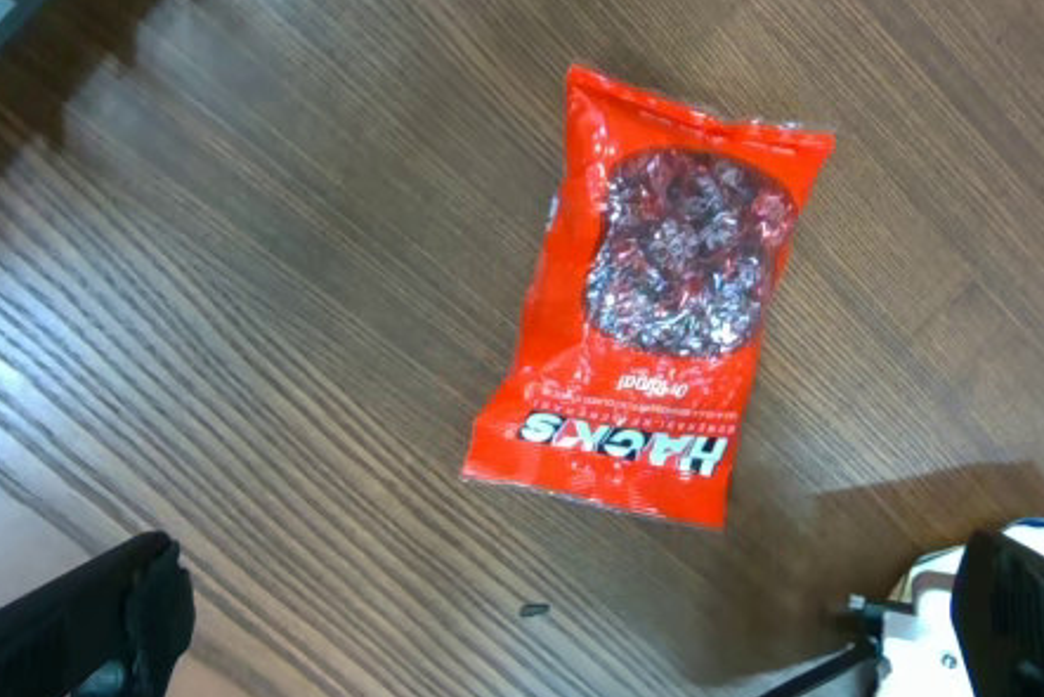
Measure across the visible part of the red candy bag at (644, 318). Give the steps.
Physical span ≈ 15.8 cm
Edge pixels: (596, 501), (700, 111)
Span in pixels = √((700 − 596)² + (501 − 111)²) = 404 px
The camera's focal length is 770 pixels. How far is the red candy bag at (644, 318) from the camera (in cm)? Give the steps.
Distance = focal length × physical span / span in pixels = 770 × 15.8 / 404 = 30.1 cm
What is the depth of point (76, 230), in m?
0.273
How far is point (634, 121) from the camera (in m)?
0.271
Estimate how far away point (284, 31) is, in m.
0.273
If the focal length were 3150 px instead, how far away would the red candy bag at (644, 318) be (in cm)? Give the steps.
Distance = focal length × physical span / span in pixels = 3150 × 15.8 / 404 = 123.2 cm
